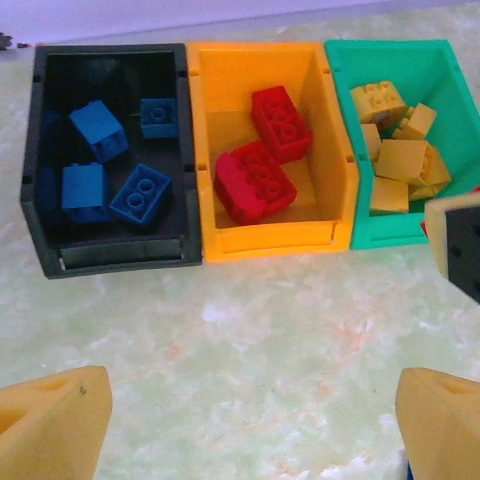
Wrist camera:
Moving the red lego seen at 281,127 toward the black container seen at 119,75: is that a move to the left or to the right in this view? left
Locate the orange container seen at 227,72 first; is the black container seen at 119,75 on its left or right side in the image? left
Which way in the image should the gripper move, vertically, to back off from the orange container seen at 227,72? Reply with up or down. down
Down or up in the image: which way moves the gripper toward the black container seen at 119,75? up
